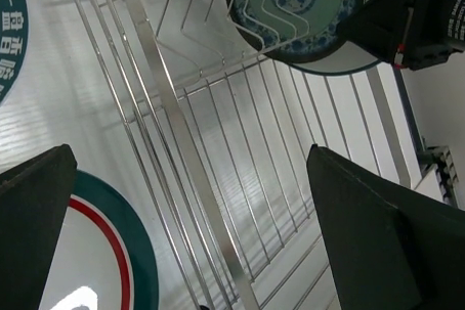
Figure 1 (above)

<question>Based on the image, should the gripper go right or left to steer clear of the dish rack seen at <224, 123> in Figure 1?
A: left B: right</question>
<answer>A: left</answer>
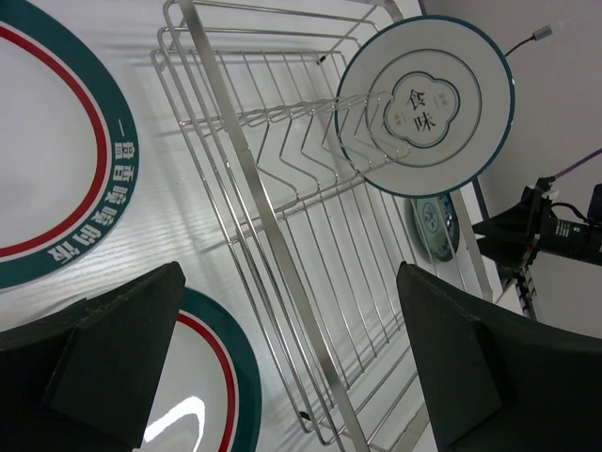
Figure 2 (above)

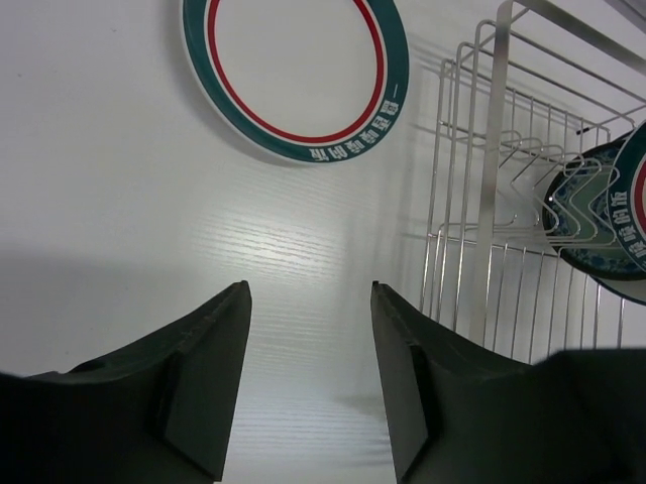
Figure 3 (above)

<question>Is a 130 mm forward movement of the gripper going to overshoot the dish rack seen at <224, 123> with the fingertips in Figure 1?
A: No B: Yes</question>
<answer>A: No</answer>
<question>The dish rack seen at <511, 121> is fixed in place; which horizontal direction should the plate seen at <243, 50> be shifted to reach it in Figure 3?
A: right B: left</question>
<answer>A: right</answer>
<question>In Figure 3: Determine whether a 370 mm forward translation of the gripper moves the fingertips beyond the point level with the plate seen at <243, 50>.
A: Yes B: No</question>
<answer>A: Yes</answer>
